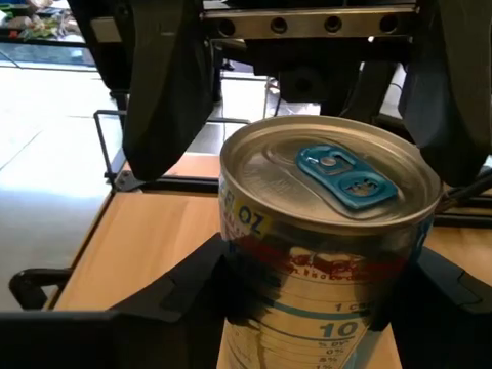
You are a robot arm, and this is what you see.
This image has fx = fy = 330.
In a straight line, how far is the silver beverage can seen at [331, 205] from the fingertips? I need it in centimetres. 3.6 cm in a straight line.
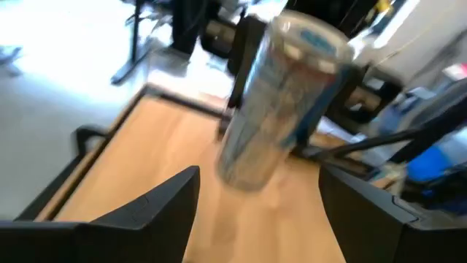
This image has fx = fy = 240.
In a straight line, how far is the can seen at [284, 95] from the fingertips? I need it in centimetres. 4.7 cm in a straight line.
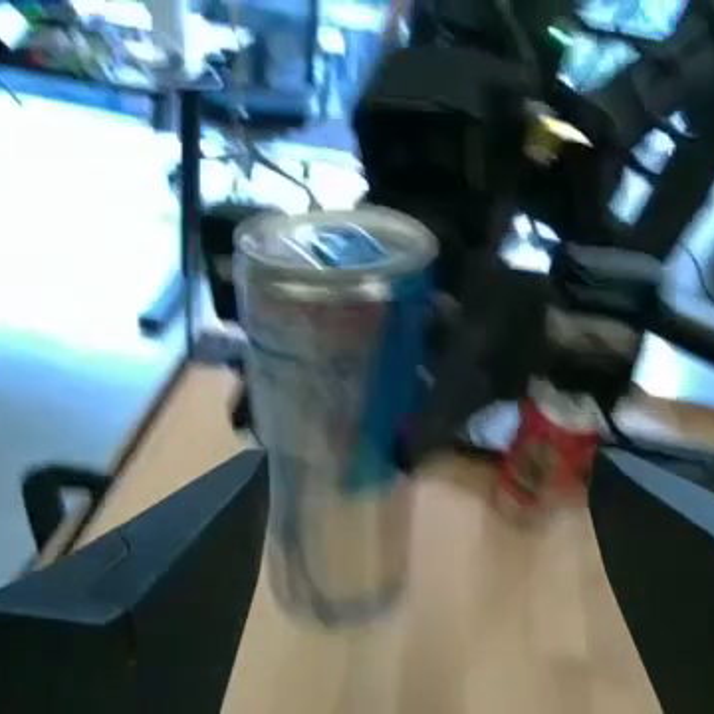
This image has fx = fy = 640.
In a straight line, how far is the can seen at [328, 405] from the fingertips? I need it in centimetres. 6.3 cm in a straight line.
